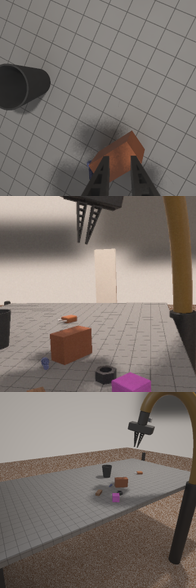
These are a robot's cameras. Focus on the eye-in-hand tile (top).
- You're trying to reach the cup at pixel (14,85). Move left or right?
- left
- Determine whether the gripper is lined up with the block at pixel (119,155) to a tolerance of 0.045 m.
- no
- What's the z-distance of the cup at pixel (14,85) from the camera, in m?
- 0.406 m
